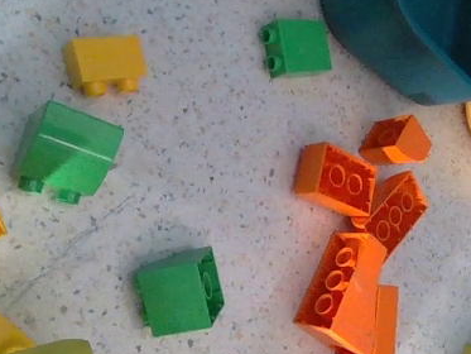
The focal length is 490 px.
The breadth of the green brick at [68, 147] is about 1.4 inches.
The distance between the lens and the green brick at [68, 147] is 7.6 inches.
